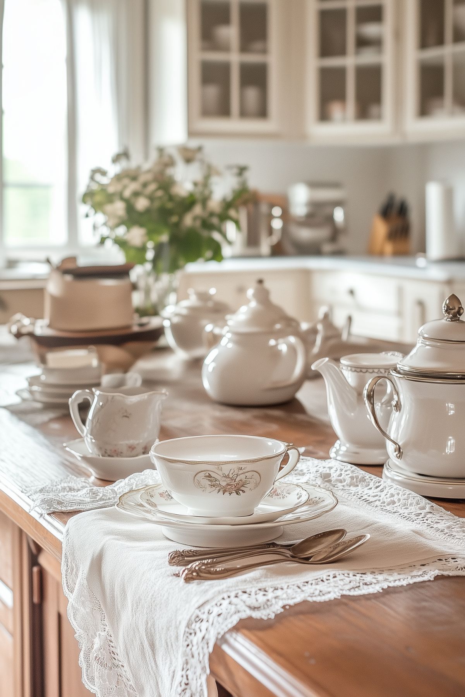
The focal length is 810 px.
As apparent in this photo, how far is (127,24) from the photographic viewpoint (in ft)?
13.6

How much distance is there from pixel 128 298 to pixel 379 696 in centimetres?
118

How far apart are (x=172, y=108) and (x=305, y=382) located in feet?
9.20

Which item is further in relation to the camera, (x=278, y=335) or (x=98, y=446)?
(x=278, y=335)

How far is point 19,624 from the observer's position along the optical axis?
1.08 m

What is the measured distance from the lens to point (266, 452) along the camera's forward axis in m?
0.78

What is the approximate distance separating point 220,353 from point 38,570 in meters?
0.46

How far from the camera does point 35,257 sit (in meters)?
4.20

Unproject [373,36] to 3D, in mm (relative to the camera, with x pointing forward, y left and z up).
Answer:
(4004, -698, 1539)

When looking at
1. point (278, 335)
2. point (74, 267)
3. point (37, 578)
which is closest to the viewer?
point (37, 578)

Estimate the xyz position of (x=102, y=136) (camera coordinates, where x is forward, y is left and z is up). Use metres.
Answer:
(4.19, 0.67, 1.10)

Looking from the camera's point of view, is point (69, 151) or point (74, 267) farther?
point (69, 151)

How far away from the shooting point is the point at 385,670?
51cm

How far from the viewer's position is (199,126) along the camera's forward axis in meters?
3.93

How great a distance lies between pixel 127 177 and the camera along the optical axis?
1.86 metres

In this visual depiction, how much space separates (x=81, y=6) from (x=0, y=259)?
4.37 feet

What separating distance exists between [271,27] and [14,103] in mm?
1336

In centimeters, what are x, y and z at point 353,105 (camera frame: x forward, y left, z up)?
(407, -61, 122)

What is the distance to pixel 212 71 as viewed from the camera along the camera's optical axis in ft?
13.1

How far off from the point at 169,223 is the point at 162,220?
0.05ft

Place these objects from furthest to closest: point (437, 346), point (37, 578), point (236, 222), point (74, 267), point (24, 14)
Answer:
1. point (24, 14)
2. point (236, 222)
3. point (74, 267)
4. point (37, 578)
5. point (437, 346)

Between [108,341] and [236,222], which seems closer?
[108,341]

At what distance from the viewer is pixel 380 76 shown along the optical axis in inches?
158
